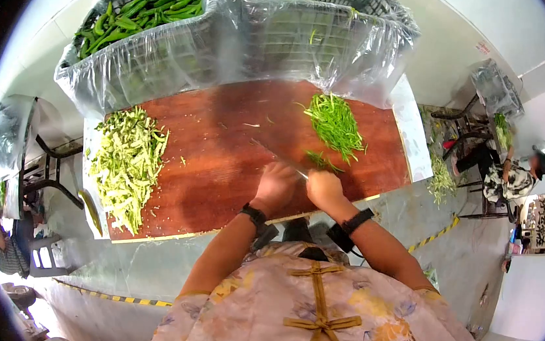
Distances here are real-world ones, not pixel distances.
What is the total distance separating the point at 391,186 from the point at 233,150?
1.614ft

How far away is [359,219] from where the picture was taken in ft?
1.20

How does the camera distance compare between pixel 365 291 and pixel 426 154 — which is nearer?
pixel 365 291

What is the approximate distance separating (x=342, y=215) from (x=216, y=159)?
12.91 inches

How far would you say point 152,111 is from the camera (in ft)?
1.61

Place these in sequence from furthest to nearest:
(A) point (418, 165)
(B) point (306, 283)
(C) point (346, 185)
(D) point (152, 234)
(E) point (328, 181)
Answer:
(A) point (418, 165) > (C) point (346, 185) > (D) point (152, 234) > (E) point (328, 181) > (B) point (306, 283)

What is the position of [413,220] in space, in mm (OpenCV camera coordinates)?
(1165, 419, 1340)

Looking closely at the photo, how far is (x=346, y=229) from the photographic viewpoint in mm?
368

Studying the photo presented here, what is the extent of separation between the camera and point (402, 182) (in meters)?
0.56

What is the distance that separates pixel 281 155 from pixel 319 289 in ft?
1.17

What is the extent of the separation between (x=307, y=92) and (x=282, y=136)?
0.504 ft

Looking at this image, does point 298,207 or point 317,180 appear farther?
point 298,207

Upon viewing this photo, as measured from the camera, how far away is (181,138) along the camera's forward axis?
493 millimetres

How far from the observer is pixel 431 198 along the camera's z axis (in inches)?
54.43

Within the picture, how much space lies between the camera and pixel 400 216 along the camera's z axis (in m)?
1.32

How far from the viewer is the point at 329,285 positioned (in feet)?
0.74

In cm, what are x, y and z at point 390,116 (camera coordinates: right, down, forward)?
(41.3, -19.3, 60.0)

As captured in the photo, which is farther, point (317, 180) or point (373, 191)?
point (373, 191)

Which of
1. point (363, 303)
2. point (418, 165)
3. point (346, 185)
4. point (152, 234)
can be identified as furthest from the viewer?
point (418, 165)

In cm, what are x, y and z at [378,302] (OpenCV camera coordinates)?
(12.4, 16.0, 17.9)

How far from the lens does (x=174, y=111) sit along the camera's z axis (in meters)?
0.50

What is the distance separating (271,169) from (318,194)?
0.447ft

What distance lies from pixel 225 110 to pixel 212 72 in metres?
0.12
